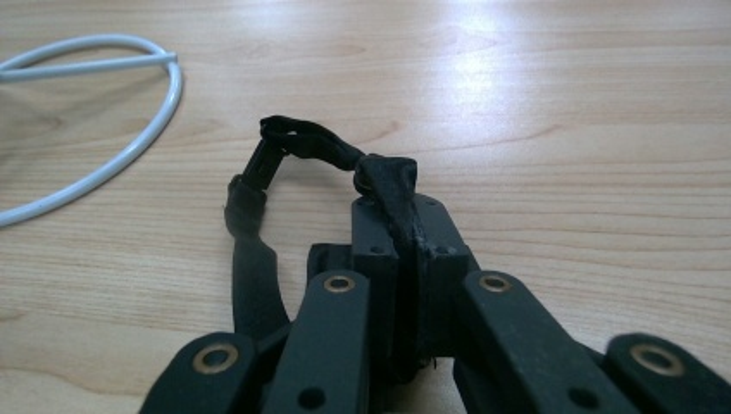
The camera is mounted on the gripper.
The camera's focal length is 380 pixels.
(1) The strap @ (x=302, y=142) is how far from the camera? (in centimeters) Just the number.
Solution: 13.3
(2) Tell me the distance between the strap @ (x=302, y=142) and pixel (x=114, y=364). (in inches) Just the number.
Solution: 3.6
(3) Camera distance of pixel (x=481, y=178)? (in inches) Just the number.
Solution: 5.5
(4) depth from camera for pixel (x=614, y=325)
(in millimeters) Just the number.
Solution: 105
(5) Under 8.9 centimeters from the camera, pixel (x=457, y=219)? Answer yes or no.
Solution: no
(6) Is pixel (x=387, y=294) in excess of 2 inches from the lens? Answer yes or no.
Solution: yes
